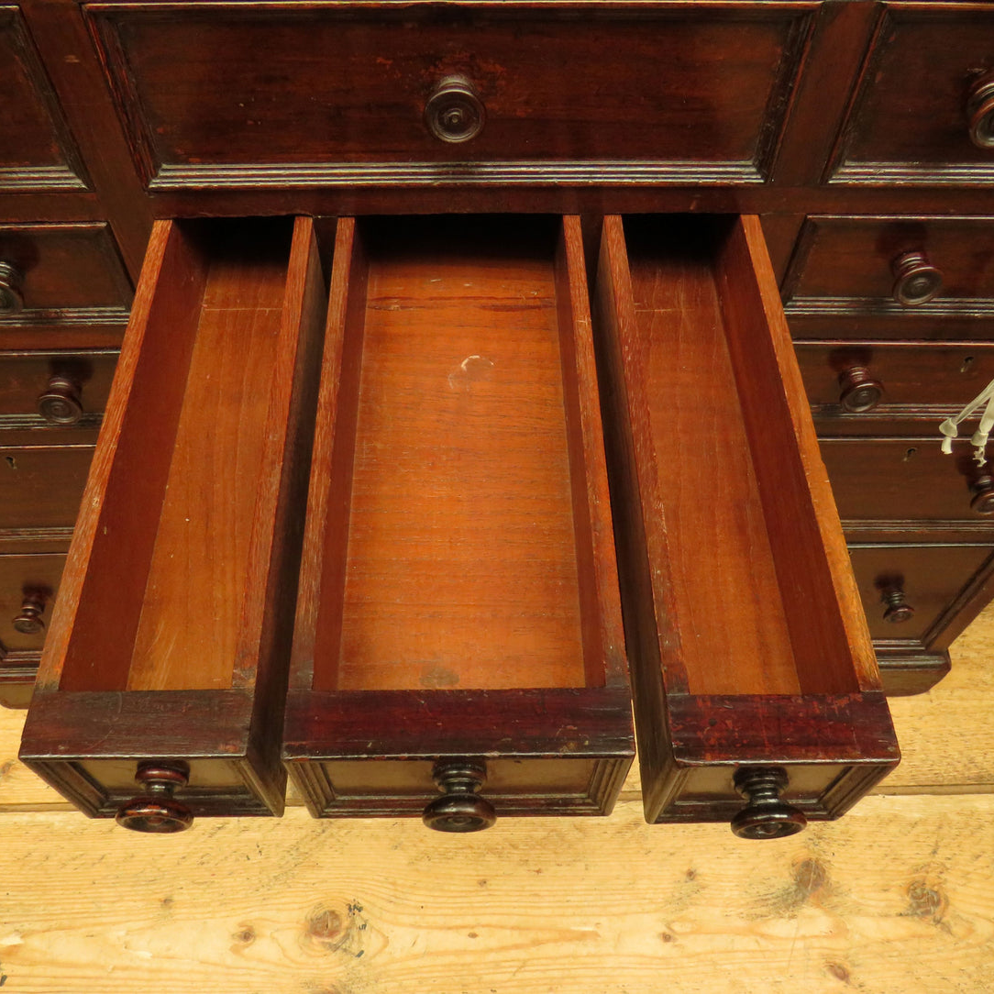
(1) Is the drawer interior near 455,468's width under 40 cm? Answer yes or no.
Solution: yes
